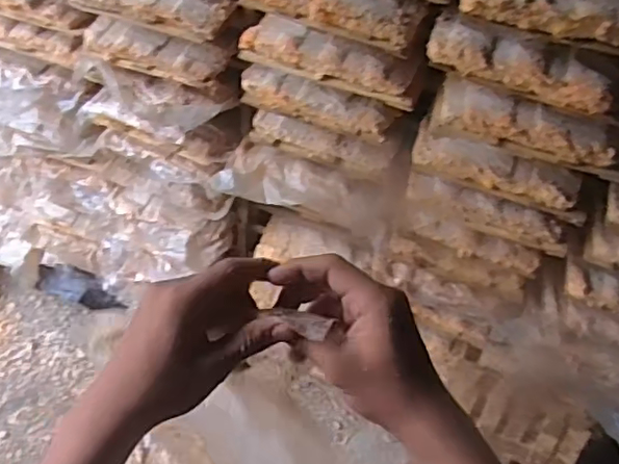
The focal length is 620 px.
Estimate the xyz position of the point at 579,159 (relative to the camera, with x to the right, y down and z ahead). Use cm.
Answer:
(32.7, -8.9, 76.6)

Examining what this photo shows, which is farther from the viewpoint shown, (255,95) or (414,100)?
(255,95)

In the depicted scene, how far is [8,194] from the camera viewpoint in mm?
1383

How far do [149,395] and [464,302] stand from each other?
78.6 cm

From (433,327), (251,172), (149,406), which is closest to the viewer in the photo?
(149,406)

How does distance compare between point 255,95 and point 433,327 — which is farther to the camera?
point 433,327

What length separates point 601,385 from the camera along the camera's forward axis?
1.02 metres

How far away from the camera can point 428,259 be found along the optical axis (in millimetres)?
1006

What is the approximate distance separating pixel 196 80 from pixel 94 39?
17.4 cm

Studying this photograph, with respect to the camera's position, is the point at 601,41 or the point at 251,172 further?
the point at 251,172

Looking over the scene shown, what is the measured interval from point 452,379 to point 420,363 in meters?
0.86

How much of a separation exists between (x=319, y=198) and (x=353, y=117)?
0.15 metres

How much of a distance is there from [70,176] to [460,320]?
82.3 centimetres

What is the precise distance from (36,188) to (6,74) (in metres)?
0.31

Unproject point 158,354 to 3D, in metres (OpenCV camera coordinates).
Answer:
(-0.091, 0.073, 0.373)

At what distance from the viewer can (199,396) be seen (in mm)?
392

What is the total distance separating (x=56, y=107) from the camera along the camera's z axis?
1.08 metres

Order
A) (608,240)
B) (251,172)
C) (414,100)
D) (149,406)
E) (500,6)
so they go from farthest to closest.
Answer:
(251,172) → (608,240) → (414,100) → (500,6) → (149,406)

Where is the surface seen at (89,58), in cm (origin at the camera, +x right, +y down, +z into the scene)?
(-33.9, -26.7, 91.9)

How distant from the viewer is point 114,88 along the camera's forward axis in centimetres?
93.9

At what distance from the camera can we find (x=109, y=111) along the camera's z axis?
3.315ft

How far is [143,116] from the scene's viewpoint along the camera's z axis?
0.96 metres

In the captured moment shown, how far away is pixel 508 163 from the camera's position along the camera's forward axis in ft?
2.77
